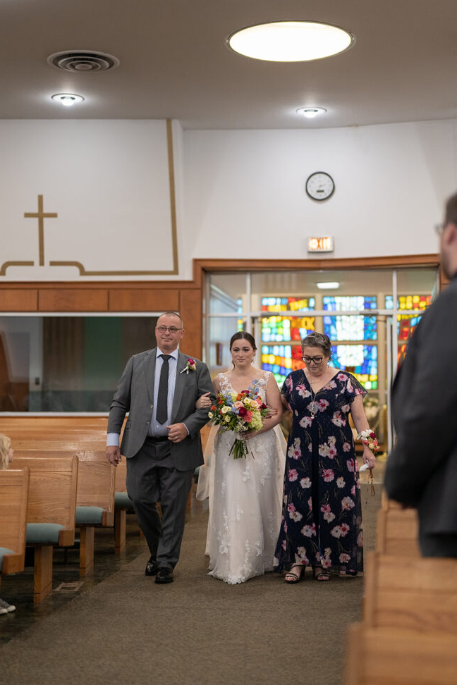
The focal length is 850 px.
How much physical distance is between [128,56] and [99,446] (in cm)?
381

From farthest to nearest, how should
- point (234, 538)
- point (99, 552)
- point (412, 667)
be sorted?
point (99, 552), point (234, 538), point (412, 667)

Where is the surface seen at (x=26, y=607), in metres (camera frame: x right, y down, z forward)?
(-1.28, 1.68, 5.37)

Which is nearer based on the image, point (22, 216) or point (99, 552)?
point (99, 552)

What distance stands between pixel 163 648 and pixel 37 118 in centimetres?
796

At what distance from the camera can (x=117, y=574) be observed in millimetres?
6229

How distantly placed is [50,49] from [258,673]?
20.8 feet

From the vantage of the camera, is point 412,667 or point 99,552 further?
point 99,552

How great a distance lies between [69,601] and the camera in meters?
5.50

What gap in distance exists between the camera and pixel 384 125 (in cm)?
1089

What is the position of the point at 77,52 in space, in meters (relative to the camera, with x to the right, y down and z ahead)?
(-1.48, -2.83, 8.27)

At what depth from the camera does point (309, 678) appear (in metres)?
3.99

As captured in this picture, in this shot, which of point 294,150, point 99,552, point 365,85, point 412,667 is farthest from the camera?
point 294,150

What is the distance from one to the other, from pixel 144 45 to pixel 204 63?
75 cm

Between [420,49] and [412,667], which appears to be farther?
[420,49]

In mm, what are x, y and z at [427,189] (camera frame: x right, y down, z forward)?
(2522, -1939, 10753)

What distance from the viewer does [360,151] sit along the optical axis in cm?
1094

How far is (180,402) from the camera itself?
6139 millimetres

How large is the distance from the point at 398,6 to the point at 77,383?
6214mm

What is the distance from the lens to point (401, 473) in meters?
2.02

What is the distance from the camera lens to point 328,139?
434 inches

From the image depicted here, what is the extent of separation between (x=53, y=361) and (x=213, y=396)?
5451mm

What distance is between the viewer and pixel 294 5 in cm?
722
